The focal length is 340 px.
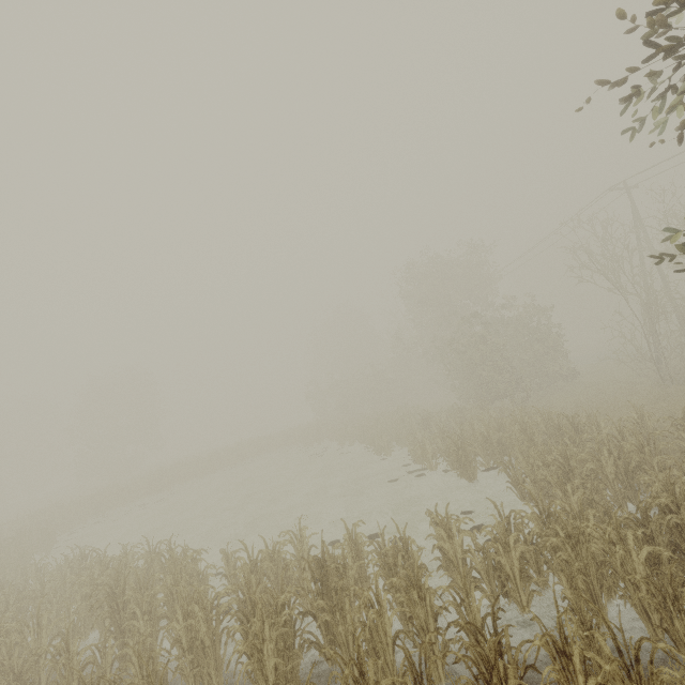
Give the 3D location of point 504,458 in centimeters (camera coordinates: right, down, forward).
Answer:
(694, 497, 1465)

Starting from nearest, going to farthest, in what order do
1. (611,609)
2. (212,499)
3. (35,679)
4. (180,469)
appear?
1. (611,609)
2. (35,679)
3. (212,499)
4. (180,469)

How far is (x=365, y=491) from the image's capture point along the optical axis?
16672 millimetres

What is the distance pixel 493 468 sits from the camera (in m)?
13.6

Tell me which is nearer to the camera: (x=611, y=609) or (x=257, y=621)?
(x=257, y=621)

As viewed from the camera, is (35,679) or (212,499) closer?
(35,679)

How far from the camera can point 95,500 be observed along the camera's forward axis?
2652cm

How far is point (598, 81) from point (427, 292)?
84.6 ft

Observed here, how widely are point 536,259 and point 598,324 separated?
16141 mm

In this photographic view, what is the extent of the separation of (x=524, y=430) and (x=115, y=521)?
26.8 metres

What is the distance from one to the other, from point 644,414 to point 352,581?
9.62m

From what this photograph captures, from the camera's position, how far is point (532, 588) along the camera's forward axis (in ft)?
23.2

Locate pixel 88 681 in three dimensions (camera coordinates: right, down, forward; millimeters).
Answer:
(-4355, 5803, 5867)

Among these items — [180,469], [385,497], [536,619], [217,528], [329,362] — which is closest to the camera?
[536,619]

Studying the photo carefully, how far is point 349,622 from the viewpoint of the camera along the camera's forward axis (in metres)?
5.82

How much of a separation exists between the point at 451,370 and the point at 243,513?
1622 cm

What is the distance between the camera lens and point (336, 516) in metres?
14.6

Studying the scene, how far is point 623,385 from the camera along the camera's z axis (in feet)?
59.8

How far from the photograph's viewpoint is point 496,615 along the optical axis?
442 cm
